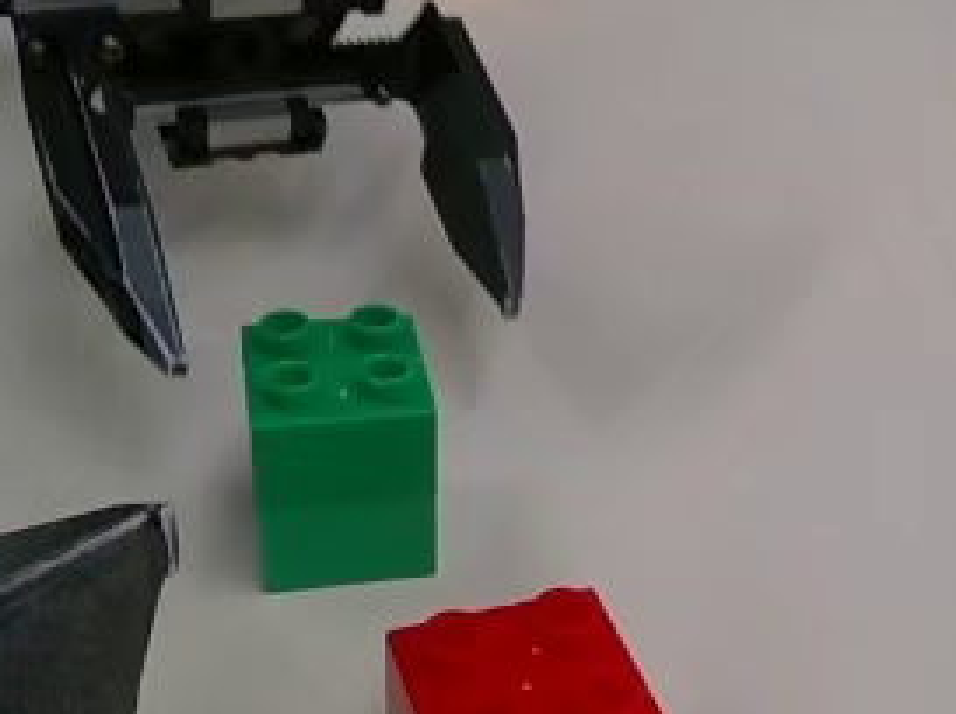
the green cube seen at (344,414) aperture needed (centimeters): 3.0
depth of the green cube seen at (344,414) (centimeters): 22.8
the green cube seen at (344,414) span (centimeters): 4.7
